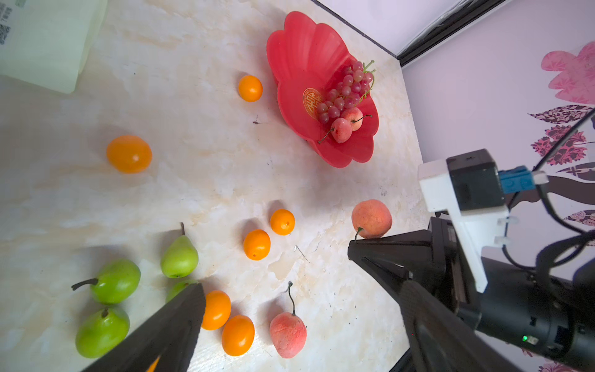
If the green pear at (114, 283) started tipping sideways toward the peach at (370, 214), which side of the green pear, left or right as the camera sees it, would need a brace?
right
Working leftmost-first in the camera view, which should be grasped before the other, the green pear or the peach?
the green pear
